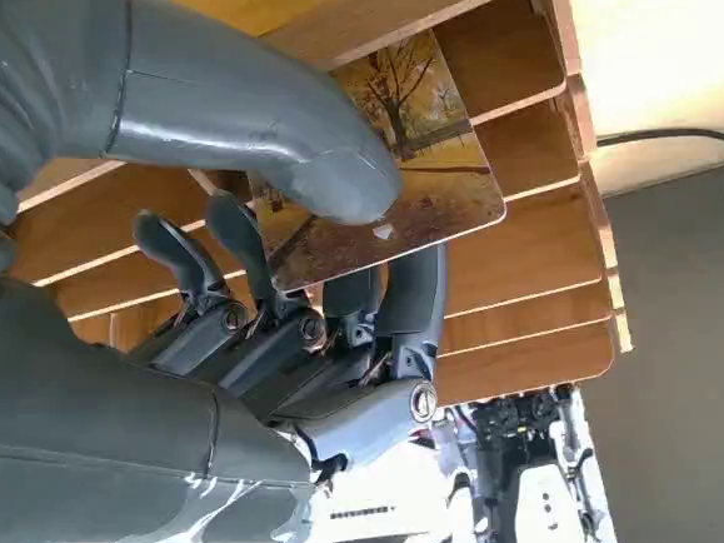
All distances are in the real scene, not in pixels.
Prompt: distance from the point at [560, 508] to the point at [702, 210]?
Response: around 1861 mm

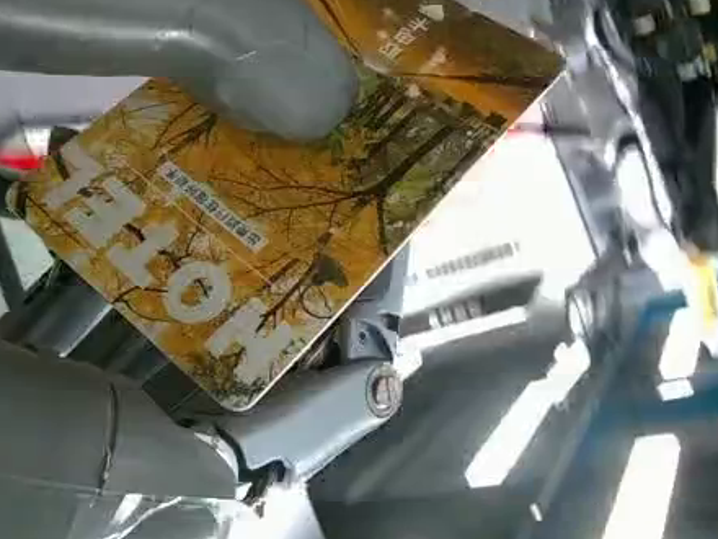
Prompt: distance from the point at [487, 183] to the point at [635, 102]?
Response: around 5589 mm

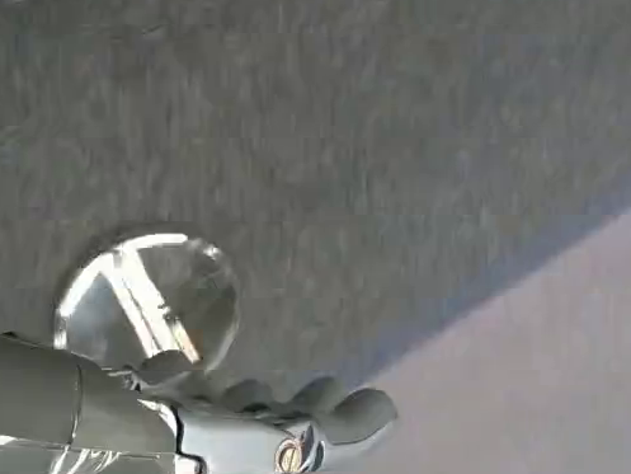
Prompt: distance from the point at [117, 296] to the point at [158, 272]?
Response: around 64 mm

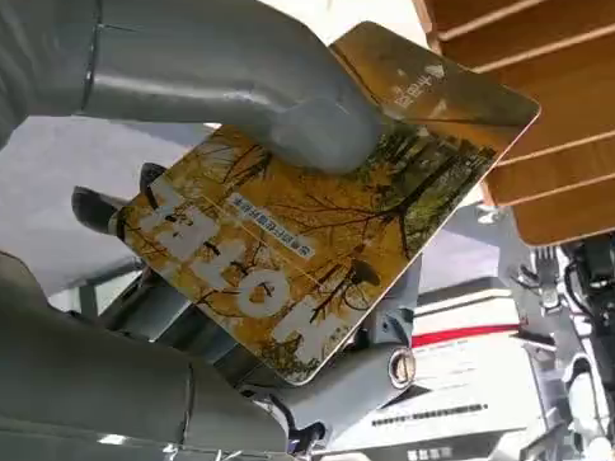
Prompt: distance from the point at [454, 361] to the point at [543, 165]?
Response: around 7585 mm

